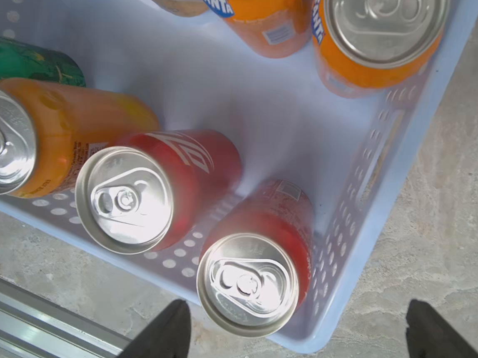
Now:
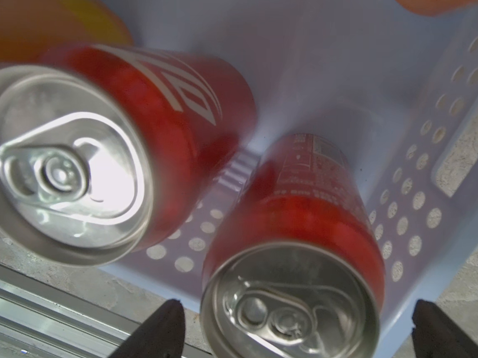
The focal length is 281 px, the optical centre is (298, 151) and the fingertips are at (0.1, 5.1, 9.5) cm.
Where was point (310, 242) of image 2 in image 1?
[258, 233]
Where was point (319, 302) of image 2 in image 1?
[265, 270]
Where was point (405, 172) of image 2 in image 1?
[345, 203]
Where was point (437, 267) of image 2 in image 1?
[350, 259]
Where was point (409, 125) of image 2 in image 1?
[349, 171]
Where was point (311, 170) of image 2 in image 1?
[269, 199]
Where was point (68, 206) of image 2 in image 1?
[126, 218]
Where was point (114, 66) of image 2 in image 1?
[154, 143]
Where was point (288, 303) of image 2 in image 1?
[247, 272]
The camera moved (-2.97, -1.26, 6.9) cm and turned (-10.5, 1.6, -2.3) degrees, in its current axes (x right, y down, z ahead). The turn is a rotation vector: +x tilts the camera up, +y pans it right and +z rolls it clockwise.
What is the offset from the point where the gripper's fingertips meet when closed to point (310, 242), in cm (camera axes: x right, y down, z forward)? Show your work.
Match in image 1: (258, 233)
Lens distortion: small
With the camera's turn undone = (258, 233) rotated by (10.5, -1.6, 2.3) degrees = (249, 178)
Parallax in y = 178 - 242 = -64 px
Pixels from centre = 178 - 151 = 27 px
Depth = (focal length * move down - pixels from centre * move ahead) / parallax = (281 * (-1.26) - 27 * 6.9) / (-64) = (-354.06 - 186.3) / (-64) = -540.36 / (-64) = 8.4 cm
Right of the camera = (x - centre x) * depth / focal length = (310 - 298) * 8.4 / 281 = 0.4 cm
Down from the camera = (y - centre y) * depth / focal length = (242 - 151) * 8.4 / 281 = 2.7 cm
From the fingertips = (right, down, depth) - fingertips = (0.4, 2.7, 8.4) - (0.1, 5.1, 9.5) = (0.3, -2.4, -1.1) cm
Would closing now pinch that exact spot? no
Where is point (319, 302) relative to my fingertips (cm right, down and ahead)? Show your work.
Match in image 1: (265, 270)
Lens distortion: small
With the camera's turn undone = (265, 270) rotated by (10.5, -1.6, 2.3) degrees = (256, 212)
Parallax in y = 212 - 302 = -90 px
Pixels from centre = 212 - 151 = 61 px
Depth = (focal length * move down - pixels from centre * move ahead) / parallax = (281 * (-1.26) - 61 * 6.9) / (-90) = (-354.06 - 420.9) / (-90) = -774.96 / (-90) = 8.6 cm
Right of the camera ≈ 0.7 cm
Down from the camera ≈ 4.3 cm
From the fingertips = (right, down, depth) - fingertips = (0.7, 4.3, 8.6) - (0.1, 5.1, 9.5) = (0.6, -0.8, -0.9) cm
Would closing now pinch that exact spot? maybe
